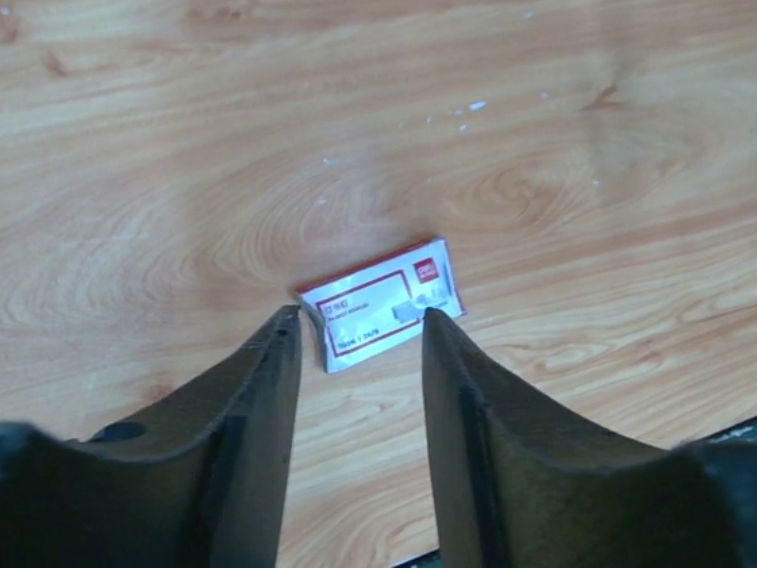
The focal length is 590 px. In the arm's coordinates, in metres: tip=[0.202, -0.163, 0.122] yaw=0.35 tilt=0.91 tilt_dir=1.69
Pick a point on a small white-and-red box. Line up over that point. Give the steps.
Small white-and-red box: at (380, 302)
Spot straight below the gripper: (288, 283)
Offset right in the picture ≈ 0.040 m
Offset up in the picture ≈ -0.008 m
Picture right, in the arm's axes = (cos(yaw), sin(yaw)) = (cos(0.35), sin(0.35)) = (0.939, 0.343)
Picture up, in the arm's axes = (-sin(yaw), cos(yaw)) = (-0.343, 0.939)
Move = offset right × picture right + offset up × picture up = 0.040 × (0.939, 0.343) + (-0.008) × (-0.343, 0.939) = (0.040, 0.006) m
New position = tip + move = (0.202, -0.163) + (0.040, 0.006) = (0.242, -0.157) m
Length of the move = √(0.040² + 0.006²) = 0.040 m
Lined up already (within 0.02 m)? 0.040 ≥ 0.02, so no
